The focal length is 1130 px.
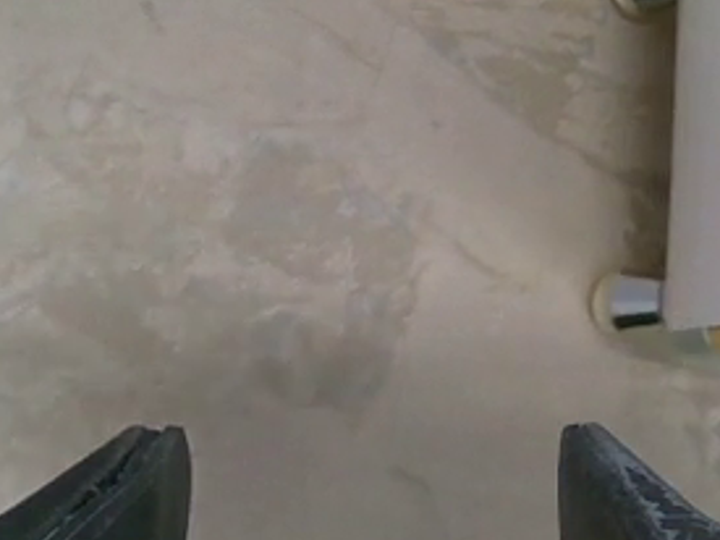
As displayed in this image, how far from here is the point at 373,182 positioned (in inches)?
15.26

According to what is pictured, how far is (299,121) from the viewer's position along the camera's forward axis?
14.88 inches

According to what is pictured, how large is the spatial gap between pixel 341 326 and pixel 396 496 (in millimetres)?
61

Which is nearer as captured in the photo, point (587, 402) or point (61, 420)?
point (61, 420)

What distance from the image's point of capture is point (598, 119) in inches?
16.85

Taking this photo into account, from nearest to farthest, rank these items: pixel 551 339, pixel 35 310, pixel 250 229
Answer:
pixel 35 310
pixel 250 229
pixel 551 339

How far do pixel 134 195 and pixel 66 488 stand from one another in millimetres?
242

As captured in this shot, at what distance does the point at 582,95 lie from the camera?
42.6 cm

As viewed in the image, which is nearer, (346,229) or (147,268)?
(147,268)

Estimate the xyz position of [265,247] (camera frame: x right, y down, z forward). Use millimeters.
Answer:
(-30, -7, 370)

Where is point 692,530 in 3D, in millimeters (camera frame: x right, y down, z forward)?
(31, 24, 103)

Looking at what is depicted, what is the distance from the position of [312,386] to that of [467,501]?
71 millimetres

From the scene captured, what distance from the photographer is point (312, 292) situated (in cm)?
37.6

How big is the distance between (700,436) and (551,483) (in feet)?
0.24

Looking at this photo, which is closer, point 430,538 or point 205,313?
point 205,313

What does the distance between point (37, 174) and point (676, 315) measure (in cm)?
19.8

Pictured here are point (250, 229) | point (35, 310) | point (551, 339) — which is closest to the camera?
point (35, 310)

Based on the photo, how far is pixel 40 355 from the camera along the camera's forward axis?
0.34 metres

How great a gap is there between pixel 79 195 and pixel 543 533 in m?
0.20

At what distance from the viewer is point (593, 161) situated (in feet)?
1.40

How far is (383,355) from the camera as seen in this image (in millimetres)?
385

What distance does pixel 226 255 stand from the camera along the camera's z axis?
1.197 ft

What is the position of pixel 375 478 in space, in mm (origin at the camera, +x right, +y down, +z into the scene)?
(6, 70, 381)
